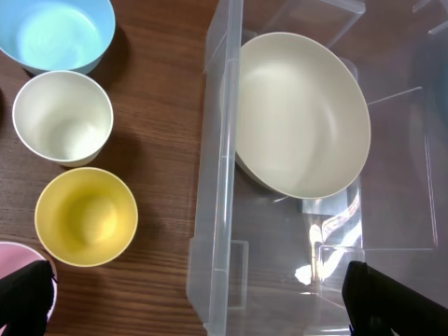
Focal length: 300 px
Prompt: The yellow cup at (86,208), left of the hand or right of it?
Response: I'm going with left.

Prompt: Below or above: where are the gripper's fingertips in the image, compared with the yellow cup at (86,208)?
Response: The gripper's fingertips appear below the yellow cup at (86,208) in the image.

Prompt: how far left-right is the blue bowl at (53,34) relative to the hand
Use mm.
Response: Looks like 164 mm left.

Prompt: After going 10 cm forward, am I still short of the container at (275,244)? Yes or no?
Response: Yes.

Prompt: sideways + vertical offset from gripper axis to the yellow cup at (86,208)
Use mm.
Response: You'd move 117 mm left and 100 mm down.

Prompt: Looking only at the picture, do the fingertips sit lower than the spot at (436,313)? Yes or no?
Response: No.

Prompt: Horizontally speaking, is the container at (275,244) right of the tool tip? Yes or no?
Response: Yes.

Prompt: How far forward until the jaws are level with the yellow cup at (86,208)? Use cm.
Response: Close to 18.9 cm.

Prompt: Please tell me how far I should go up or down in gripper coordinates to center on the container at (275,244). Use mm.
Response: It's 172 mm down in the gripper's frame.

